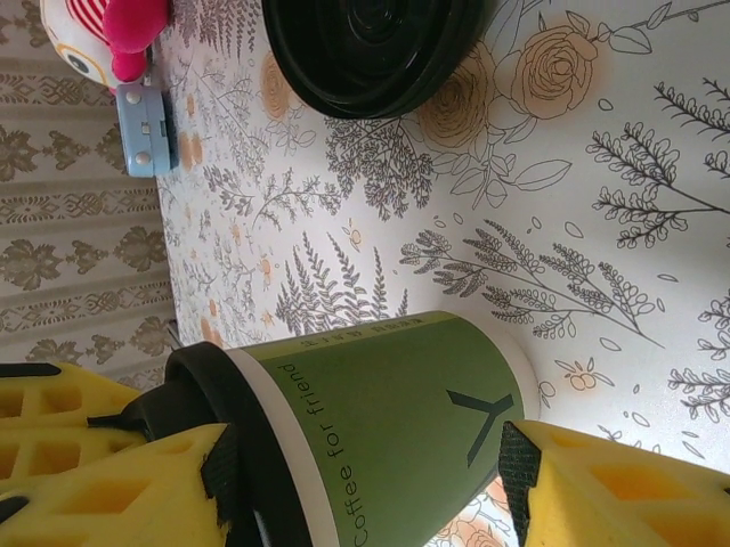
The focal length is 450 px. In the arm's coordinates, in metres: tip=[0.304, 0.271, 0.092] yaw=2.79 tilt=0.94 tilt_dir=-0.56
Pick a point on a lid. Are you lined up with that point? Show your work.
Lid: pixel (229, 388)
Spot straight below the gripper: (584, 337)
Offset right in the image ≈ -0.027 m
Offset up in the image ≈ 0.008 m, ignoring height (the point only appears below the landing spot because of the viewpoint)
Image right, in the arm's axes = (cos(yaw), sin(yaw)) = (cos(2.79), sin(2.79)) = (-0.939, 0.344)
Image up, in the arm's axes = (-sin(yaw), cos(yaw)) = (-0.344, -0.939)
Move = offset right × image right + offset up × image up = -0.027 × (-0.939, 0.344) + 0.008 × (-0.344, -0.939) = (0.023, -0.017) m
Goal = tip + move = (0.304, 0.271) + (0.023, -0.017) = (0.327, 0.254) m
Distance to move = √(0.023² + (-0.017)²) = 0.029 m
Lined up (within 0.02 m)? 0.029 ≥ 0.02, so no
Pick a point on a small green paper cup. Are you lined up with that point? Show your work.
Small green paper cup: pixel (399, 432)
Spot straight below the gripper: (584, 337)
Offset right in the image ≈ -0.013 m
Offset up in the image ≈ -0.012 m
Image right, in the arm's axes = (cos(yaw), sin(yaw)) = (cos(2.79), sin(2.79)) = (-0.939, 0.344)
Image up, in the arm's axes = (-sin(yaw), cos(yaw)) = (-0.344, -0.939)
Move = offset right × image right + offset up × image up = -0.013 × (-0.939, 0.344) + (-0.012) × (-0.344, -0.939) = (0.016, 0.007) m
Goal = tip + move = (0.304, 0.271) + (0.016, 0.007) = (0.320, 0.278) m
Distance to move = √(0.016² + 0.007²) = 0.017 m
Lined up (within 0.02 m)? 0.017 < 0.02, so yes
